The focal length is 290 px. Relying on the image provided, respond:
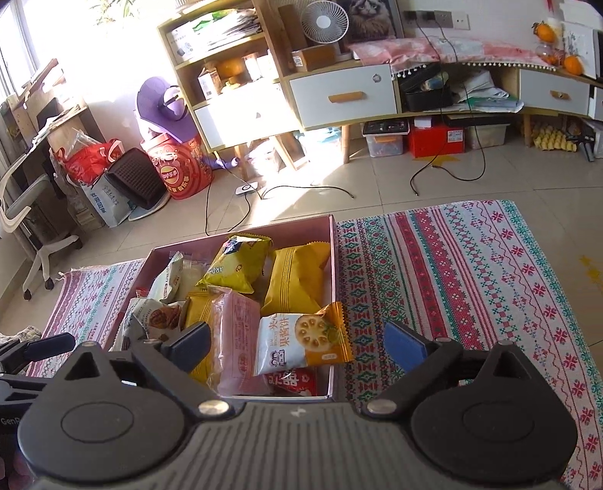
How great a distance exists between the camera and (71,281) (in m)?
0.437

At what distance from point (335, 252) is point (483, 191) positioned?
32.54 inches

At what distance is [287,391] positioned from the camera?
18.8 cm

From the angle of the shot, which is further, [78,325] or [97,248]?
[97,248]

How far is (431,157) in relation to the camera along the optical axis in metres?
1.020

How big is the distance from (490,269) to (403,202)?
2.167 ft

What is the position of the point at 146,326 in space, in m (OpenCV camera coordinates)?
(-0.128, 0.066, 0.205)

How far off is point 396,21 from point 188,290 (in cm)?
125.1

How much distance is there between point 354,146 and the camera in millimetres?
1132

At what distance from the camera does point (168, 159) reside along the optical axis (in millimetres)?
1170

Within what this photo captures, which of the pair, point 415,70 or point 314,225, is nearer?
point 314,225

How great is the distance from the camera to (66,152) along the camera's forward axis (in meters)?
1.096

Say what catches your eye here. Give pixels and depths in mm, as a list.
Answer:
- striped rug (472, 285): 244 mm
- pink wafer packet (238, 335): 208 mm

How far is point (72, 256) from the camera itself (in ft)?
4.249

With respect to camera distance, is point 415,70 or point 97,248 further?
point 97,248

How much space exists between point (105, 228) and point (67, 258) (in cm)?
33.2

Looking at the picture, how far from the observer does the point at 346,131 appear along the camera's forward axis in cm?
104.7

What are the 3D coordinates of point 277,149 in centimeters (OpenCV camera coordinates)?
(-9.9, -39.4, 112.4)
